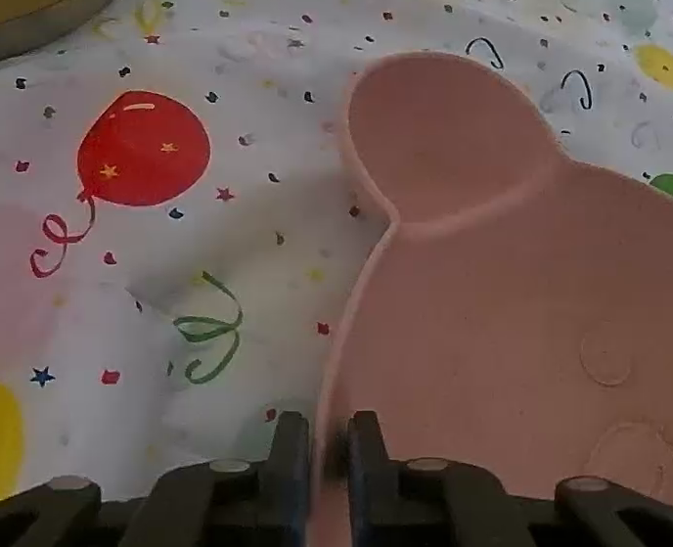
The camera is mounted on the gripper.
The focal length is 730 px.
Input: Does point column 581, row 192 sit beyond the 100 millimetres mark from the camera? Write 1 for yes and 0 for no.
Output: 1
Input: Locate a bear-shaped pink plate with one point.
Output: column 541, row 327
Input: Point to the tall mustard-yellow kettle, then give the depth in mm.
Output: I can't tell, because I don't see any tall mustard-yellow kettle.
